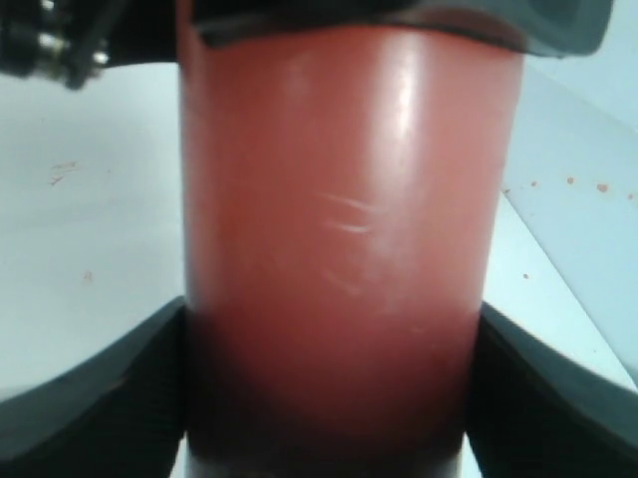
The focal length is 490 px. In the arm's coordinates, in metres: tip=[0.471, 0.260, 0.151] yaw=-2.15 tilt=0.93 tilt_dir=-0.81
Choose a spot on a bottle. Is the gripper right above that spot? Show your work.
Bottle: pixel (339, 250)
Where the gripper would land: (325, 355)
Offset right in the picture ~ -0.015 m, ignoring height (the point only appears right of the landing spot because of the viewpoint)
Offset up in the picture ~ 0.002 m
Picture right, in the arm's axes = (cos(yaw), sin(yaw)) = (cos(-2.15), sin(-2.15)) = (-0.547, -0.837)
Picture up, in the arm's axes = (-sin(yaw), cos(yaw)) = (0.837, -0.547)
Move = offset right * picture right + offset up * picture up = -0.015 * (-0.547, -0.837) + 0.002 * (0.837, -0.547) = (0.010, 0.011) m
New position = tip + move = (0.471, 0.260) + (0.010, 0.011) = (0.481, 0.271) m
Length of the move = sqrt(0.010**2 + 0.011**2) = 0.015 m
Lined up (within 0.02 m)? 0.015 < 0.02, so yes
